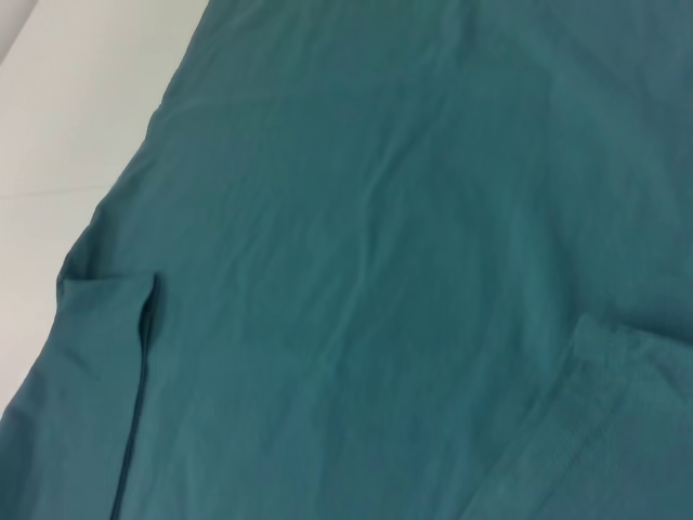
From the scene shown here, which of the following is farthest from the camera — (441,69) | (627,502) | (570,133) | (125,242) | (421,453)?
(125,242)

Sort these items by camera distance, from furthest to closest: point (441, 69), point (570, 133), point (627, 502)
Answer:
point (441, 69) → point (570, 133) → point (627, 502)

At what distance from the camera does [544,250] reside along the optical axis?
323 mm

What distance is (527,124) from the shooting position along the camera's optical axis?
1.210ft

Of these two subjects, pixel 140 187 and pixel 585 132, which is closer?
pixel 585 132

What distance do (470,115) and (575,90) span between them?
0.198ft

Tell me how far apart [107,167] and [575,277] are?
1.400ft

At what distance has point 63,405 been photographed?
0.440m

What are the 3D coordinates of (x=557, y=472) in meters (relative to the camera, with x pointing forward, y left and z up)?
(0.271, -0.083, -0.086)

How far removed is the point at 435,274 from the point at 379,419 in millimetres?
81

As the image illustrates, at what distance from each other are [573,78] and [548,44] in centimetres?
3.5

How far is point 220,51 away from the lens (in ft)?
1.908

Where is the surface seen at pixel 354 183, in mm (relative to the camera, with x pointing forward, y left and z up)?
(414, -1, 49)

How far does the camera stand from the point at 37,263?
0.557 meters

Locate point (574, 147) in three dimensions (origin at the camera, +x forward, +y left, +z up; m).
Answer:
(0.346, -0.116, 0.060)

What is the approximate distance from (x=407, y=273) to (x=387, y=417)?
80 millimetres

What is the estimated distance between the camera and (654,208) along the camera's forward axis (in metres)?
0.306

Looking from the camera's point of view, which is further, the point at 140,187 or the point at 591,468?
the point at 140,187

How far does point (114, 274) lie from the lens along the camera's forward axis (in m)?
0.486

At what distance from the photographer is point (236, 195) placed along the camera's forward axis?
1.530 ft

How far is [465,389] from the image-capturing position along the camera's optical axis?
0.308m

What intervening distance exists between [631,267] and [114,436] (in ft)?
1.012

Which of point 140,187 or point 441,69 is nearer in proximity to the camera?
point 441,69
